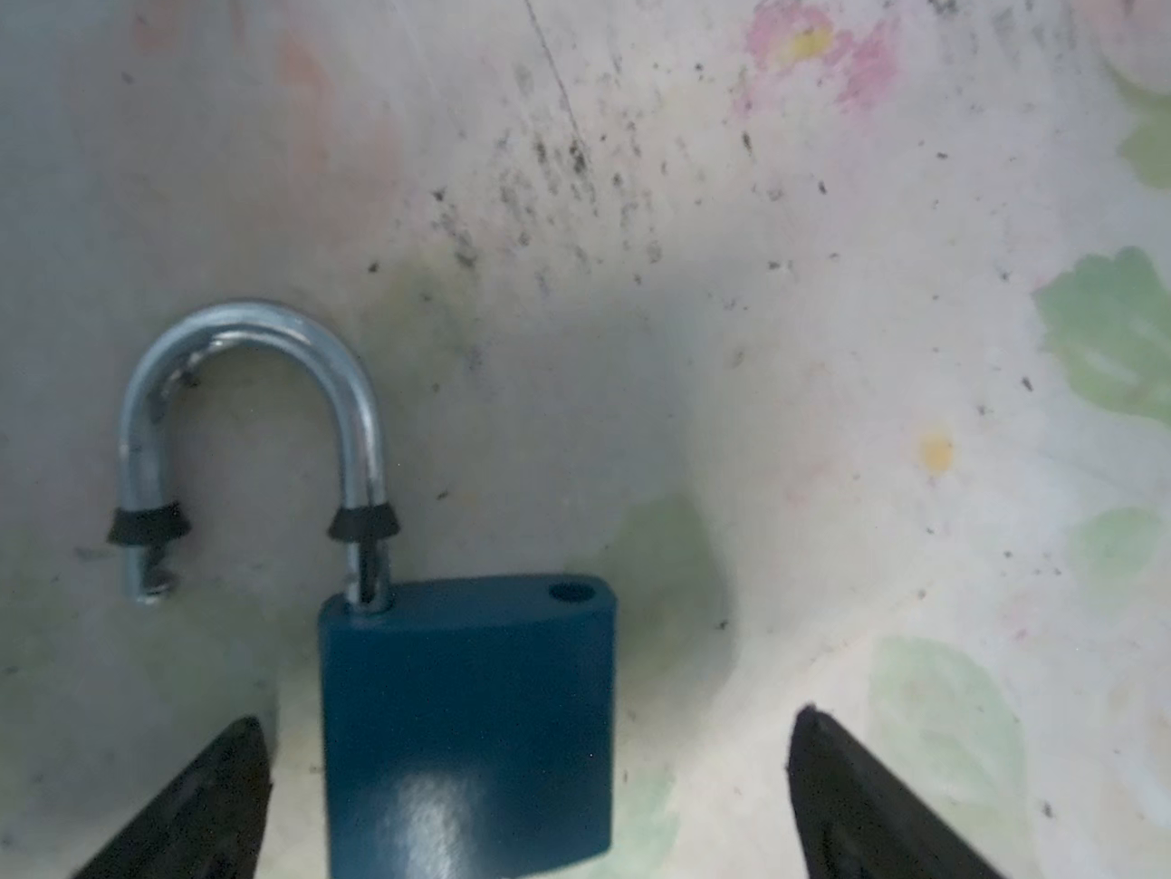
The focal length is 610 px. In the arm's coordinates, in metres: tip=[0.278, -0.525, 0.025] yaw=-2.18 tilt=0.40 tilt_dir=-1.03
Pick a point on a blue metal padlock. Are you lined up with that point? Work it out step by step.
Blue metal padlock: pixel (467, 670)
Where the gripper would land: (519, 744)
Error right in the image ≈ -0.009 m
Error up in the image ≈ 0.012 m
Image right, in the arm's axes = (cos(yaw), sin(yaw)) = (cos(-2.18), sin(-2.18)) = (-0.572, -0.820)
Image up, in the arm's axes = (-sin(yaw), cos(yaw)) = (0.820, -0.572)
Move = error right · image right + error up · image up = -0.009 · (-0.572, -0.820) + 0.012 · (0.820, -0.572) = (0.015, 0.001) m
Goal = tip + move = (0.278, -0.525) + (0.015, 0.001) = (0.293, -0.524) m
Length of the move = √(0.015² + 0.001²) = 0.015 m
Lined up (within 0.02 m)? 0.015 < 0.02, so yes
